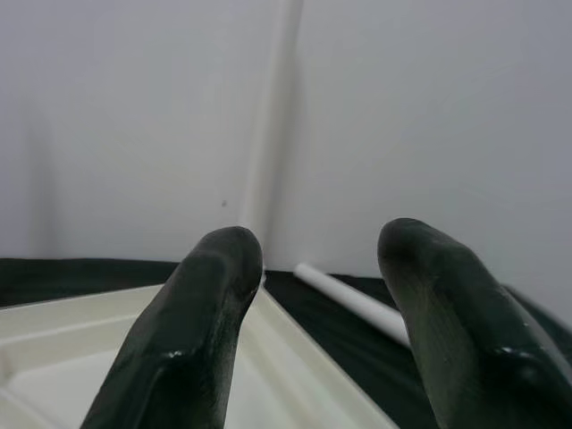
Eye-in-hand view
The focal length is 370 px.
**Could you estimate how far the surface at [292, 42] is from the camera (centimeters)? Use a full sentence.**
The surface at [292, 42] has a depth from the camera of 47.1 cm.

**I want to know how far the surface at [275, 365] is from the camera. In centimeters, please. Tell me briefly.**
The surface at [275, 365] is at a depth of 37.0 cm.

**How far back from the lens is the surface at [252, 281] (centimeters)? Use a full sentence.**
The estimated depth of the surface at [252, 281] from the camera is 9.0 cm.

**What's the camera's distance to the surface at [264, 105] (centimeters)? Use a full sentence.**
Judging by eye, the surface at [264, 105] is 48.6 cm from the camera.

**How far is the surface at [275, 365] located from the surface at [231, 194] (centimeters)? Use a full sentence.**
Measured in 3D, the distance from the surface at [275, 365] to the surface at [231, 194] is 25.0 cm.

